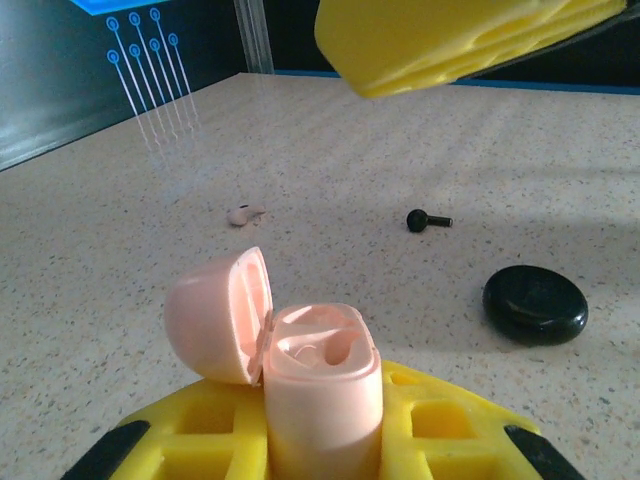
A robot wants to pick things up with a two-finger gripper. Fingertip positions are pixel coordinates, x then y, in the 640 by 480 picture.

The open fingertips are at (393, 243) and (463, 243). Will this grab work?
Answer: No

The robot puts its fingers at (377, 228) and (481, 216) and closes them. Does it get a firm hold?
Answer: Yes

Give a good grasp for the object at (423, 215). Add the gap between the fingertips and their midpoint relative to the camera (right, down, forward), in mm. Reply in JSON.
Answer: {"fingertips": [[397, 221], [462, 225]], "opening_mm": 46, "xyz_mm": [80, -12, 285]}

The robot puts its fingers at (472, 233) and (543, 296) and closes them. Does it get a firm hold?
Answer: No

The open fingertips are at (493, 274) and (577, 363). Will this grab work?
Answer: Yes

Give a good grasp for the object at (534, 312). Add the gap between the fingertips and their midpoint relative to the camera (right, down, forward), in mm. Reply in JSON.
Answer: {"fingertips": [[462, 291], [609, 337]], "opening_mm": 72, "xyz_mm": [112, 39, 207]}

